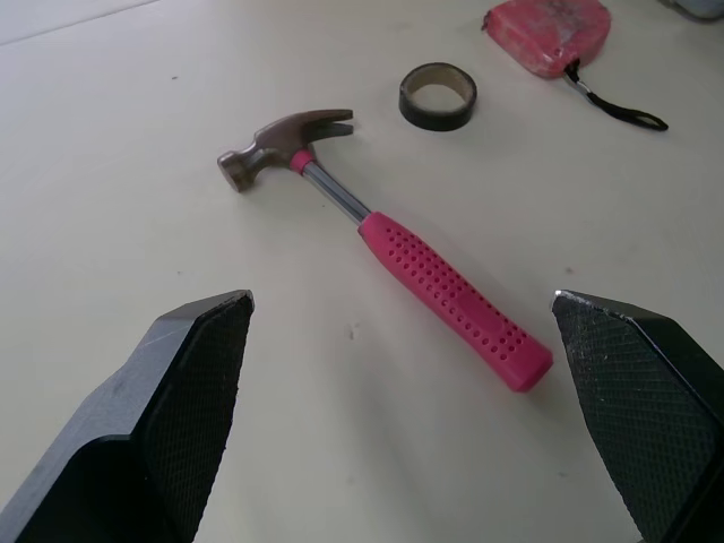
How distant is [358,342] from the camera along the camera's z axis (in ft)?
0.62

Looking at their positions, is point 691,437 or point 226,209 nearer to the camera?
point 691,437

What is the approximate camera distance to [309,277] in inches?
8.04

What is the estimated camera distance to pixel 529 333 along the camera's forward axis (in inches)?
7.52

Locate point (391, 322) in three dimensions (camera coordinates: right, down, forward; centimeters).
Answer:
(1.2, 2.3, 19.4)

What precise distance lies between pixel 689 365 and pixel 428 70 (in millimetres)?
228

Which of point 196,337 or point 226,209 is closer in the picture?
point 196,337

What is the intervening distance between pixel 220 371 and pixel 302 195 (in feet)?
0.51

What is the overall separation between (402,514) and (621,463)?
0.10 metres

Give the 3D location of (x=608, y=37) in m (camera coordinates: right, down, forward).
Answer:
(0.149, -0.142, 0.268)

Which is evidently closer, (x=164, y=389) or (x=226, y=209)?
(x=164, y=389)

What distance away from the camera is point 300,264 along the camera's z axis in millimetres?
208

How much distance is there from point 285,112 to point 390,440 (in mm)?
182

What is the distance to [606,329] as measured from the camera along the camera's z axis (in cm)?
8.2

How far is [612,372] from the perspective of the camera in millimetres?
79

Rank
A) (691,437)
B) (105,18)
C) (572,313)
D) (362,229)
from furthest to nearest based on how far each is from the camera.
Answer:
(105,18) > (362,229) > (572,313) > (691,437)

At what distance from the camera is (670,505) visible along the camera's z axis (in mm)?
64

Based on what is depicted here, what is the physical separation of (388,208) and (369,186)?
0.02 m

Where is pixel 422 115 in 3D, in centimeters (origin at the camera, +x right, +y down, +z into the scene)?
(3.2, -8.4, 23.9)

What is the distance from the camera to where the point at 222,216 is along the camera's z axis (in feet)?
0.72

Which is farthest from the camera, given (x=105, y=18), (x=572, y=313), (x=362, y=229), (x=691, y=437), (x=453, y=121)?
(x=105, y=18)

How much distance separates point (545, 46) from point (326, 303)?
19.3 cm

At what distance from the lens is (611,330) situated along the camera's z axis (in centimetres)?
8.0
